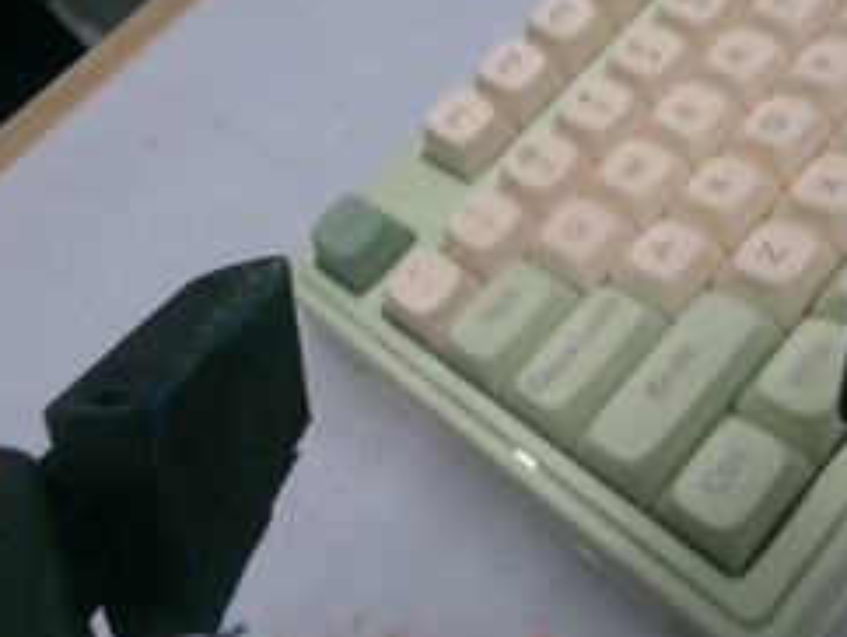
If this image were projected onto a see-through screen, is the keyboard @ <768, 106> on the left or right for viewers behind the screen?
(1) left
(2) right
(1)
Is the strip of image to the left of the Ctrl key @ <740, 484> wider than the strip to its right?
(1) no
(2) yes
(2)
